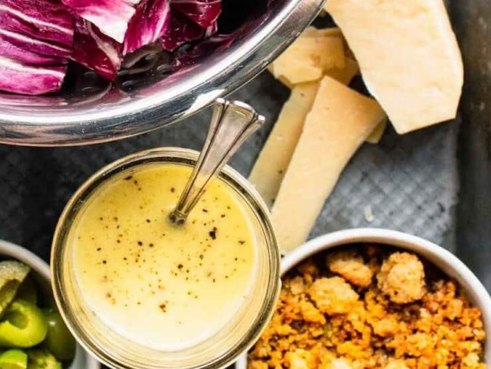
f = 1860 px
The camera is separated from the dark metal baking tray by 0.684 m.
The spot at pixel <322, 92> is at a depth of 0.672 m.
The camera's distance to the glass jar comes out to 0.643 m.
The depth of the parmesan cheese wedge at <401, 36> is 0.665 m.
